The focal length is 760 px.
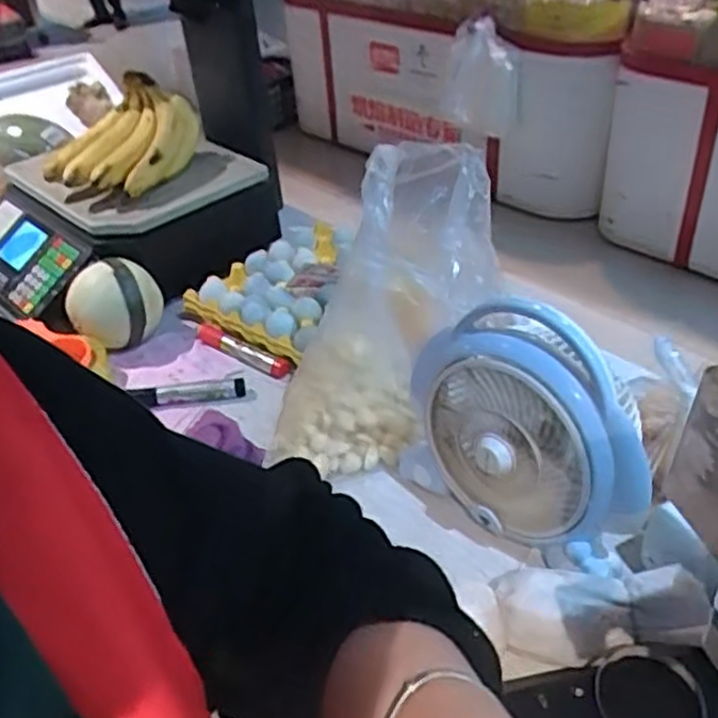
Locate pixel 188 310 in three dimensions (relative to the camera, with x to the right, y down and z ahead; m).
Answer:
(-0.256, -0.073, 1.131)

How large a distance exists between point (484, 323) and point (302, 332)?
0.37m

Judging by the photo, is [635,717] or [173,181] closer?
[635,717]

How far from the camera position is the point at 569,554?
27.69 inches

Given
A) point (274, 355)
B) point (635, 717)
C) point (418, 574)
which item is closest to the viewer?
point (418, 574)

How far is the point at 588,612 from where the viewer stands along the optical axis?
63.8 cm

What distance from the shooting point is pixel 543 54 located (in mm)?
2454

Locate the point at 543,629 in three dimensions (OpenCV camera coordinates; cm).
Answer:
(15.5, 22.6, 63.2)

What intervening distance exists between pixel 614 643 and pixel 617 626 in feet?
0.05

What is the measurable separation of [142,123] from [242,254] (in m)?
0.26

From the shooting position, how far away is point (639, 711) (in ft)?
1.87

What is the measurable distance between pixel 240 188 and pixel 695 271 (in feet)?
5.46

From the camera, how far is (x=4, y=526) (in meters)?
0.21

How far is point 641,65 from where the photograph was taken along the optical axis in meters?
1.95

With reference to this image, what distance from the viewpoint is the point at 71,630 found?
0.22 m

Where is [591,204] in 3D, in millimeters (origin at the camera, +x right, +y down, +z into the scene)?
(802, -534, 2601)

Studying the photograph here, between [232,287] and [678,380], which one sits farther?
[232,287]

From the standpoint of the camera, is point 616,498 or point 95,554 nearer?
point 95,554

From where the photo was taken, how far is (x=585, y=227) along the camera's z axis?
2.66m

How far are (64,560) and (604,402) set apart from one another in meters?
0.51

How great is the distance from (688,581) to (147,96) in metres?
1.01

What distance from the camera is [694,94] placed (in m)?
1.82

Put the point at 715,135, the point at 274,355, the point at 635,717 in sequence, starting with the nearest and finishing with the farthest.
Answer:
the point at 635,717 < the point at 274,355 < the point at 715,135
